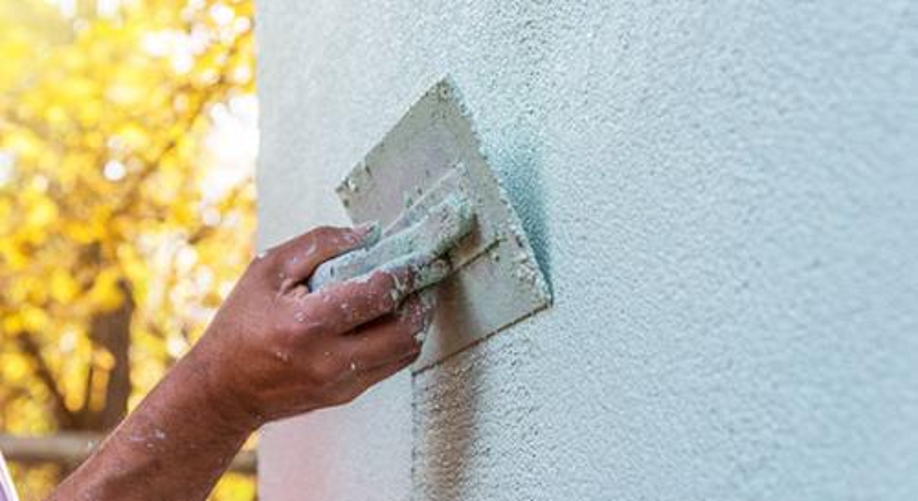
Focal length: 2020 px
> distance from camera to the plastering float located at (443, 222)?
65.2 inches
